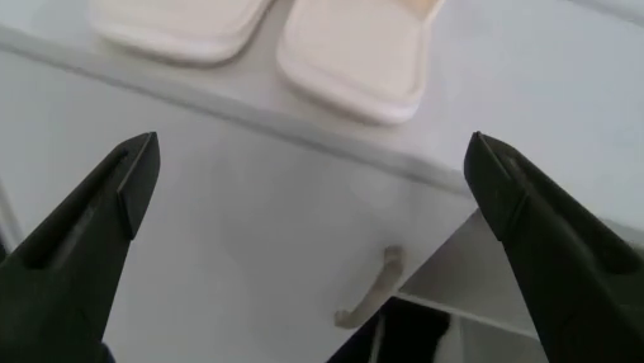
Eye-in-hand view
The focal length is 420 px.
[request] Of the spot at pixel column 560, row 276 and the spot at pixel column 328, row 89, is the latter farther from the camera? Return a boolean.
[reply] True
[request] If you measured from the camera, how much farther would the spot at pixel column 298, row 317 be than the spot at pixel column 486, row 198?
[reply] 22 centimetres.
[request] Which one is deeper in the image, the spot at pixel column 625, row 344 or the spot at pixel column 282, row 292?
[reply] The spot at pixel column 282, row 292.
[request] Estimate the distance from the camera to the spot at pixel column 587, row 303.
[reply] 8 centimetres.
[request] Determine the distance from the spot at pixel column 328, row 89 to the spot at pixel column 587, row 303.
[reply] 13 centimetres.
